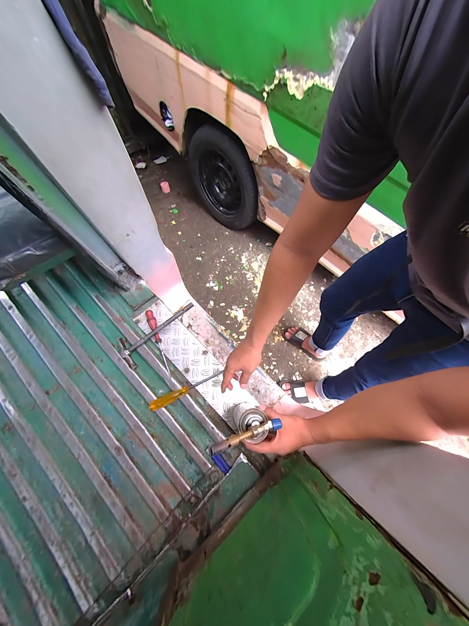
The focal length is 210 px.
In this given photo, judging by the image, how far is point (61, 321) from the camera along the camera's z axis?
25.41 inches

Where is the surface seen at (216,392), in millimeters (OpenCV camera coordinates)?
(-53, 230, 607)

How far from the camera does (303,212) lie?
1.049 ft

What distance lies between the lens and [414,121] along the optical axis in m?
0.180

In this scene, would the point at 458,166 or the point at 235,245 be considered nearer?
the point at 458,166

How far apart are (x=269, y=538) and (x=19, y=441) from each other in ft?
2.131

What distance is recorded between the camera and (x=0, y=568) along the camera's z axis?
0.463 meters

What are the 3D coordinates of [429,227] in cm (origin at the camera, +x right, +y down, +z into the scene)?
(20.9, -9.2, 22.3)

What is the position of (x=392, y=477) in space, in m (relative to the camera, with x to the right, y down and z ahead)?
(0.235, 0.243, 0.310)

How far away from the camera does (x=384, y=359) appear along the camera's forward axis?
558 mm

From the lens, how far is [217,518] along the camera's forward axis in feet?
1.671

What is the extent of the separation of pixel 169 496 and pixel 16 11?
83.5cm

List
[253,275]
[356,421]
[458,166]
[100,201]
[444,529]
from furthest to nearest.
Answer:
[253,275], [100,201], [356,421], [444,529], [458,166]

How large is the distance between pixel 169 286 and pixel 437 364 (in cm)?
81.0

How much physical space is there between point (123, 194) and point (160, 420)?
0.572m

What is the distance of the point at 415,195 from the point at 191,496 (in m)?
0.713

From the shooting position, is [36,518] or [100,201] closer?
[100,201]

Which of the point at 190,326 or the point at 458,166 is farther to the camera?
the point at 190,326

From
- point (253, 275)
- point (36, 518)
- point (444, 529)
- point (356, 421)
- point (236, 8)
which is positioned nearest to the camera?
point (444, 529)

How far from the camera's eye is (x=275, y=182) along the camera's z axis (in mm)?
969

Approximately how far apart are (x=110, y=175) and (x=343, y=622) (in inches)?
26.79

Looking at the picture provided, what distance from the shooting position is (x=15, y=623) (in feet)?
1.427

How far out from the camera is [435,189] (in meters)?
0.196
